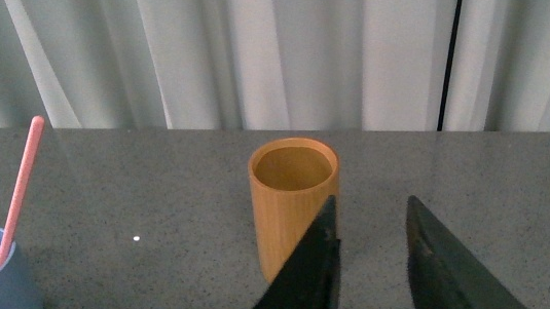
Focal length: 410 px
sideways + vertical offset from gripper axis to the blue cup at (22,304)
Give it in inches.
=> 10.0 inches to the left, 8.8 inches down.
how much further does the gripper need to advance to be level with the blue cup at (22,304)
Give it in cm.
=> 12.7 centimetres.
